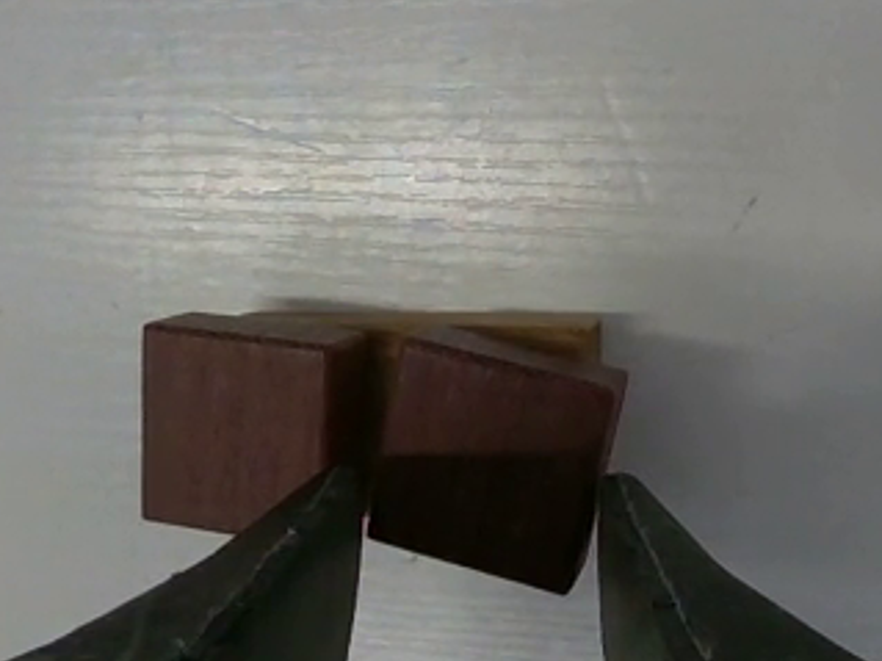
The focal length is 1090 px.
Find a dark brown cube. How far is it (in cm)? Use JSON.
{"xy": [250, 396], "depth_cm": 15.3}
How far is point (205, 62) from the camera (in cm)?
17.5
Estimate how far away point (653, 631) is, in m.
0.091
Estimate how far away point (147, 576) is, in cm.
19.5
